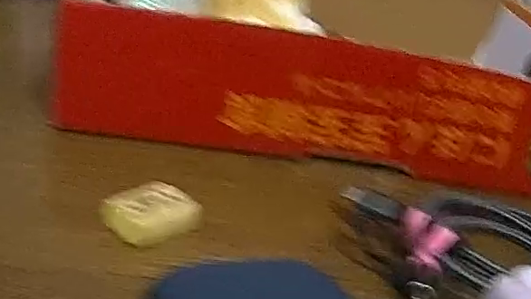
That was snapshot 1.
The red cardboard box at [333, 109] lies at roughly 326 millimeters from the camera.
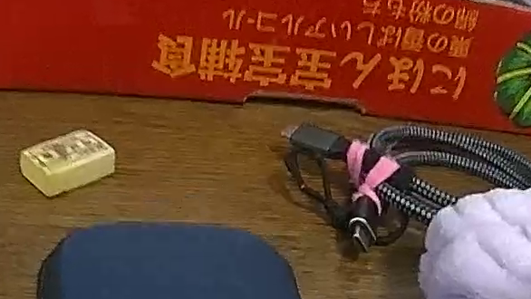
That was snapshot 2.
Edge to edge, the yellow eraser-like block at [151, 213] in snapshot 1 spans 37 millimeters.
